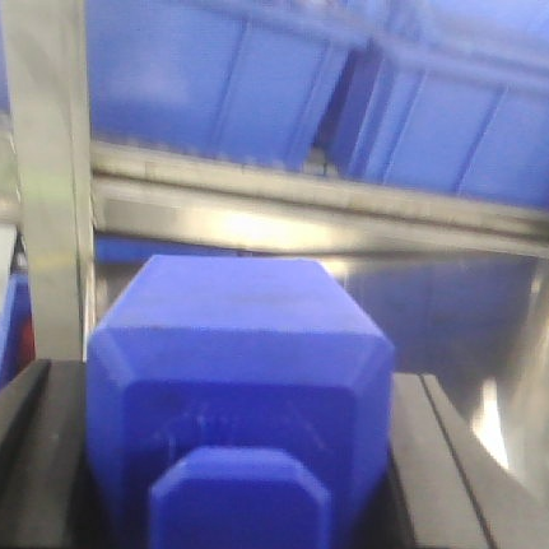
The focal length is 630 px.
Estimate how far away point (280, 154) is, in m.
0.76
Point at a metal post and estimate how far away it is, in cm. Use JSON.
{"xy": [43, 32], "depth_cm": 50.2}
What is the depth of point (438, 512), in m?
0.08
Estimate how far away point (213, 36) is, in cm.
65.3
